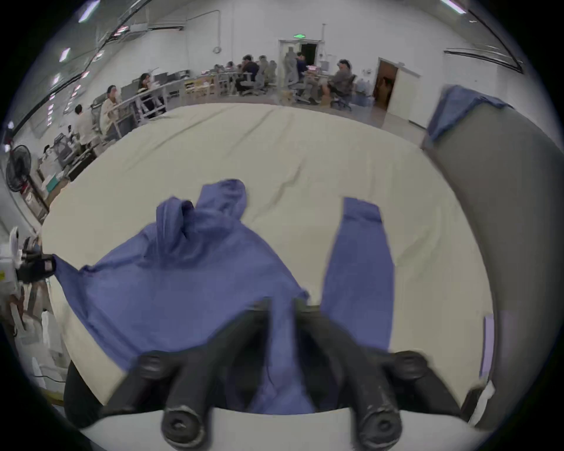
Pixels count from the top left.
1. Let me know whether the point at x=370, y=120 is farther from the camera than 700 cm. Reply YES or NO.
NO.
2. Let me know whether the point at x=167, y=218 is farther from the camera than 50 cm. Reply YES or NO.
NO.
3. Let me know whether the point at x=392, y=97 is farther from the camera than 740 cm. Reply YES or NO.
NO.
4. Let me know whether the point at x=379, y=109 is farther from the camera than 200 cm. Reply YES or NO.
YES.
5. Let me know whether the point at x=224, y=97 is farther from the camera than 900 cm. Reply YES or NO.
NO.
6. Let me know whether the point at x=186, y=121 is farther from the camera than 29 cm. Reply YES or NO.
YES.
